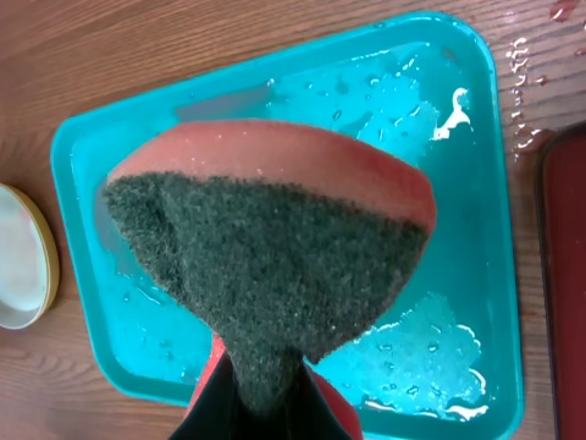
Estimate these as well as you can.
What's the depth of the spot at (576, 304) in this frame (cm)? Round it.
It's 26 centimetres away.
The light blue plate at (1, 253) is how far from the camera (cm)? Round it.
Roughly 48 centimetres.
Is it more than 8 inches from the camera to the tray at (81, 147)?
Yes
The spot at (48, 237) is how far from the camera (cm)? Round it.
It's 44 centimetres away.
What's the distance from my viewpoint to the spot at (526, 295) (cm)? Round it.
About 27 centimetres from the camera.
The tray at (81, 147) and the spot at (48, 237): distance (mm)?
The distance is about 121 millimetres.
